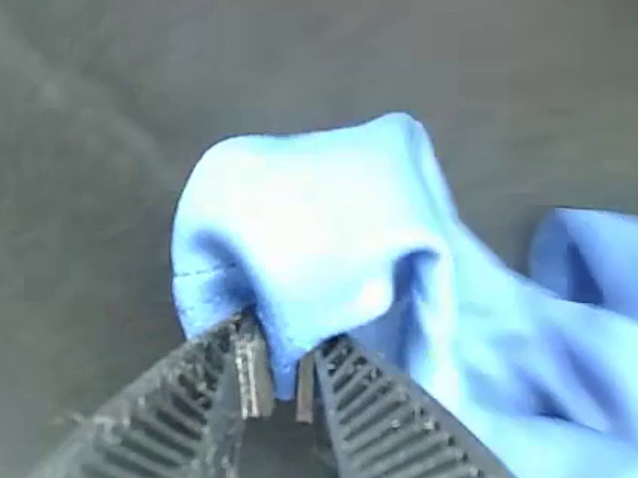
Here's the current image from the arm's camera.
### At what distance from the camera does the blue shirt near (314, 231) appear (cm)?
12.5 centimetres

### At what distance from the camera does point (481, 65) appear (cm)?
22.3 centimetres

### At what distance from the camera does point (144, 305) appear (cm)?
22.9 centimetres

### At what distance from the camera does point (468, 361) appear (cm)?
18.0 centimetres

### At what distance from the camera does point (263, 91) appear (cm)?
22.4 centimetres

